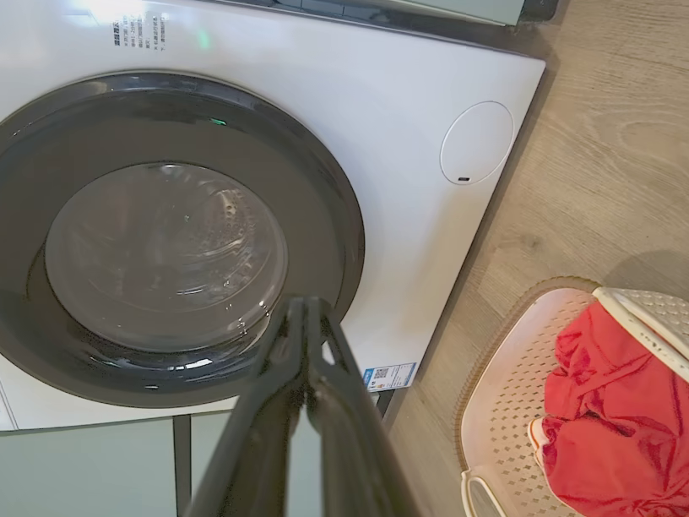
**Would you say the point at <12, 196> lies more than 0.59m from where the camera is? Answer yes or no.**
no

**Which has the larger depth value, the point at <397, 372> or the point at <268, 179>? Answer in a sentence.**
Of the two, the point at <397, 372> and the point at <268, 179>, the farther is the point at <397, 372>.

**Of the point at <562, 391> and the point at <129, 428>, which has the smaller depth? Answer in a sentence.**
Of the point at <562, 391> and the point at <129, 428>, the camera is closer to the point at <562, 391>.

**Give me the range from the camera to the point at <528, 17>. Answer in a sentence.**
The point at <528, 17> sits 0.523m from the camera.

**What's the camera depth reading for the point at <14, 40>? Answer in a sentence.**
Relative to the camera, the point at <14, 40> sits at a depth of 0.347m.

